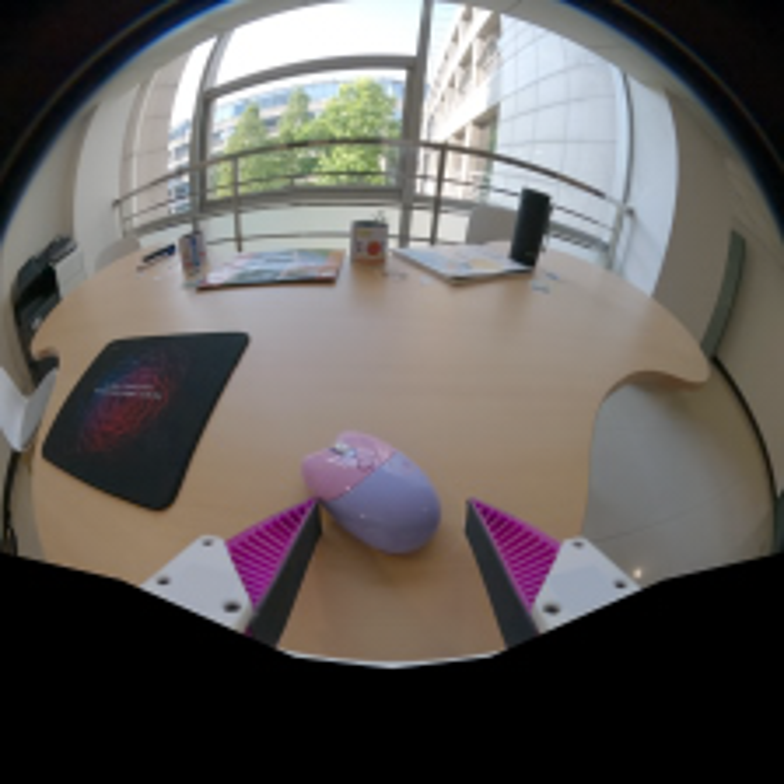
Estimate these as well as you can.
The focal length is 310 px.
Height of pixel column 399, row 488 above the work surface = 0.04 m
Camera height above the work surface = 0.20 m
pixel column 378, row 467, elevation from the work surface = 0.04 m
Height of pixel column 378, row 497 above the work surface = 0.04 m
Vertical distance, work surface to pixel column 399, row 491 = 0.04 m
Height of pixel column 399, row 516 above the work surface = 0.03 m
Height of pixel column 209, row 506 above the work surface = 0.00 m
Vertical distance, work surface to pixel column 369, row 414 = 0.00 m
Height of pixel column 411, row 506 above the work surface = 0.03 m
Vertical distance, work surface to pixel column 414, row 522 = 0.03 m
